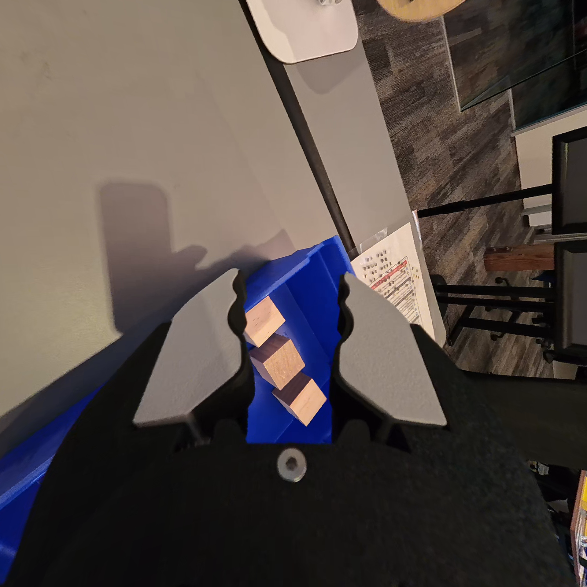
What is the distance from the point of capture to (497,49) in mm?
2394

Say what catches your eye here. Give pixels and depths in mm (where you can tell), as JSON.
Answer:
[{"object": "blue bin", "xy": [304, 273]}, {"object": "grey table", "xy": [127, 111], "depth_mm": 200}, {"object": "printed sheet", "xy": [393, 286], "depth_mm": 424}]

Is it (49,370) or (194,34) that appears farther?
(194,34)

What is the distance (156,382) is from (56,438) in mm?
141

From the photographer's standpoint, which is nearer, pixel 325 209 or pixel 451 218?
pixel 325 209

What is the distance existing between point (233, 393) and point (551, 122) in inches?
157.97

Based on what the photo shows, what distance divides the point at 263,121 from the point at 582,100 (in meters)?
5.375

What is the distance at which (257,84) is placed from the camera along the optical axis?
0.261 metres

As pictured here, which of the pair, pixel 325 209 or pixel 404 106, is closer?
pixel 325 209

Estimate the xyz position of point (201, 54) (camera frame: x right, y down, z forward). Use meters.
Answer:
(-0.085, -0.221, 0.228)

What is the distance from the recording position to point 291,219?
297 millimetres

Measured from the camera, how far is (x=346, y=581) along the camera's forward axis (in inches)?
1.43

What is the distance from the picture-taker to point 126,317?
0.209m

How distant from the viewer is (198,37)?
22.6 centimetres

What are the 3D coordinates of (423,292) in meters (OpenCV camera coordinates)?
(0.255, -0.002, 0.482)

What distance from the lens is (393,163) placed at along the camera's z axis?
1.300 ft

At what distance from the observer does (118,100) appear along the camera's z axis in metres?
0.196

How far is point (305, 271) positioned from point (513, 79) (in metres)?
4.012
